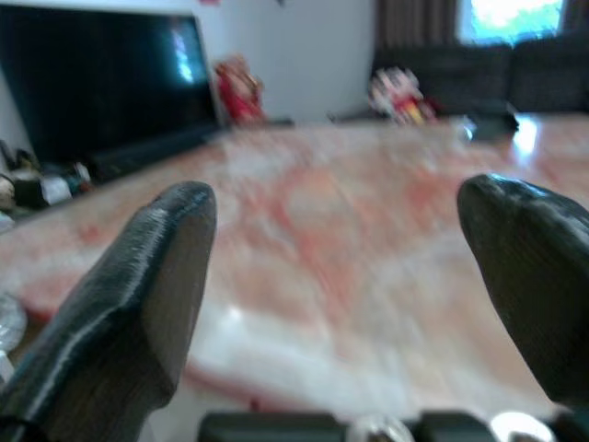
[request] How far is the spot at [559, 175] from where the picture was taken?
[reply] Estimated at 19.8 in.
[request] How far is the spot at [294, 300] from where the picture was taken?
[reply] Estimated at 12.6 in.
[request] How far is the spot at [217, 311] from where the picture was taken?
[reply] Estimated at 12.6 in.
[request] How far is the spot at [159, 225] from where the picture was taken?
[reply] Estimated at 2.7 in.
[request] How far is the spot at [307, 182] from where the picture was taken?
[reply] Estimated at 24.1 in.
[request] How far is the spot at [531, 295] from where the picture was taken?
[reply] Estimated at 2.9 in.
